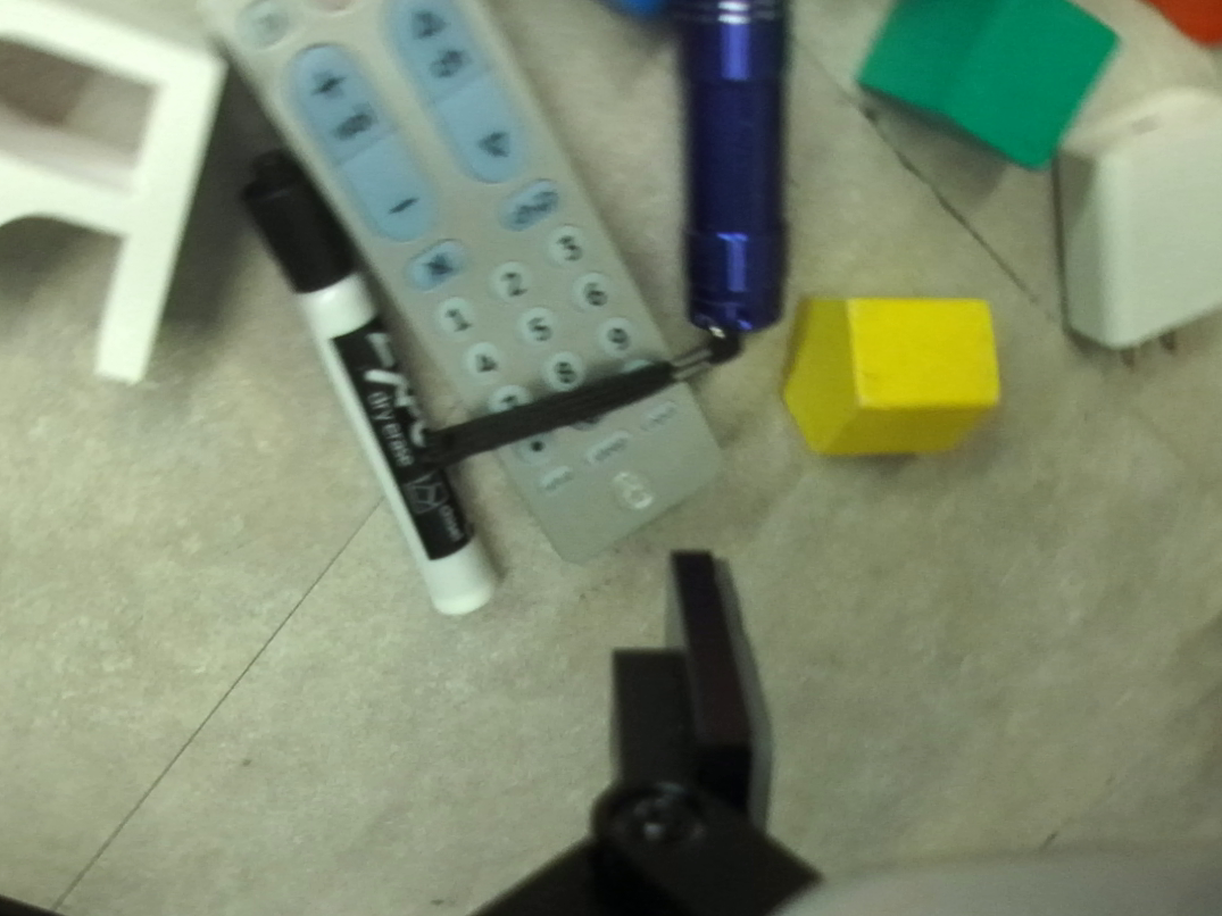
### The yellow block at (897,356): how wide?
My estimate is 2.0 inches.

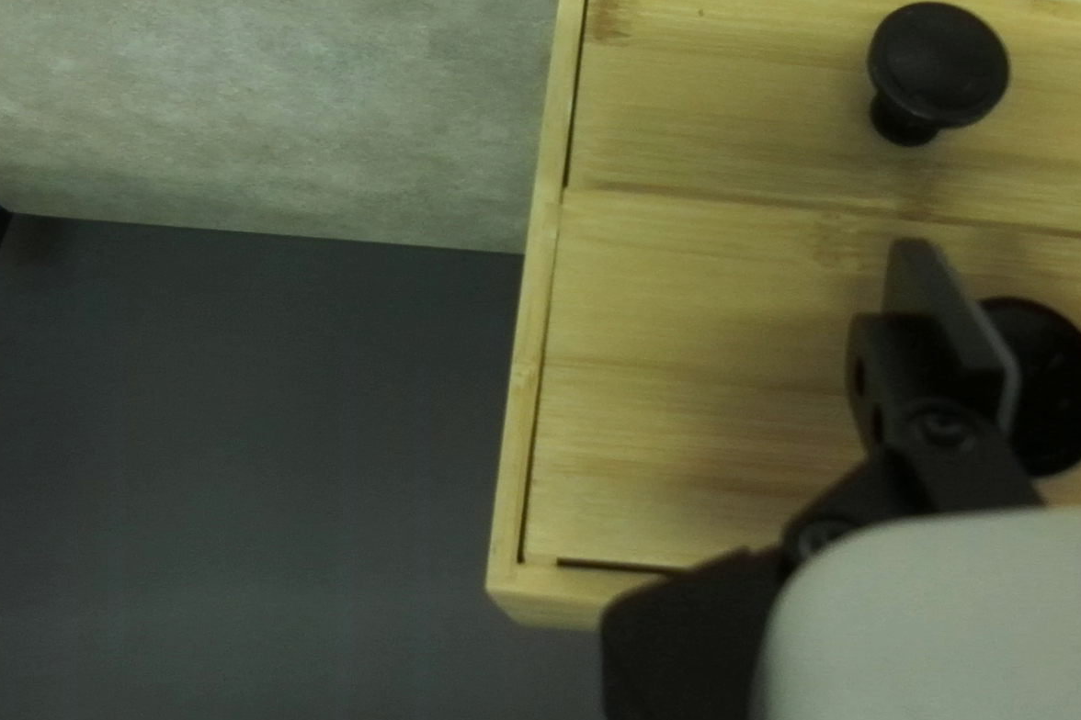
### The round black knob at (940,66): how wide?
My estimate is 1.1 inches.

